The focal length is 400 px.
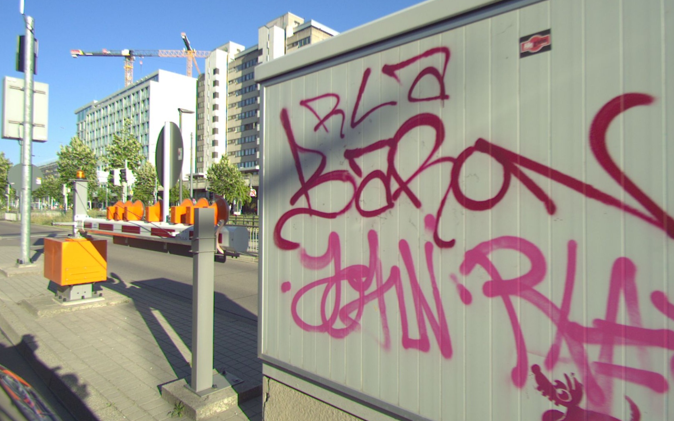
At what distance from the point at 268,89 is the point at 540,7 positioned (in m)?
1.26

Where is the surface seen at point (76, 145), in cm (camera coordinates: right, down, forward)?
(-1927, -468, 3019)

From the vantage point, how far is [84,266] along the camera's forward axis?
9.75 meters

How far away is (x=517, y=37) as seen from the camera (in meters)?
1.37

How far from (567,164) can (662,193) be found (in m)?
0.25

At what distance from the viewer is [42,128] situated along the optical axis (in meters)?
8.75

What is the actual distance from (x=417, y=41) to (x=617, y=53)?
645 mm

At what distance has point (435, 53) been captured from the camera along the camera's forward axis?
1.41 metres

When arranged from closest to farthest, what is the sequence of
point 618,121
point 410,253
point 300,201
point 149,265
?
point 618,121 → point 300,201 → point 410,253 → point 149,265

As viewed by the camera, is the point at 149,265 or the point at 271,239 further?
the point at 271,239

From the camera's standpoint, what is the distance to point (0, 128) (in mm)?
8463

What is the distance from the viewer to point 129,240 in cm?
1680

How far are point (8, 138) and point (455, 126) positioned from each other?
1031 cm

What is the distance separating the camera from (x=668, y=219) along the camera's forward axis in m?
1.09

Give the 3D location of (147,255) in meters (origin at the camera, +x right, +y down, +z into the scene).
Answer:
(-5.44, 1.26, 11.75)

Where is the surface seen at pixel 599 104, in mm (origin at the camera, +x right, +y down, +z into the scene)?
(813, -319, 1217)

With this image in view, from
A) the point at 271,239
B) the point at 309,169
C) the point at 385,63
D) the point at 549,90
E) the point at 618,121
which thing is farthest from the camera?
the point at 271,239

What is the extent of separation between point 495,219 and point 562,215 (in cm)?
4657

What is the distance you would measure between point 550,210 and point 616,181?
7.4 inches

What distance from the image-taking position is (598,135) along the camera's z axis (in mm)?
1219

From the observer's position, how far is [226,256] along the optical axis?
11.0 metres

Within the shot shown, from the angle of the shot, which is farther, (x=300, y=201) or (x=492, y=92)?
(x=300, y=201)

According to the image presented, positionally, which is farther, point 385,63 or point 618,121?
point 385,63
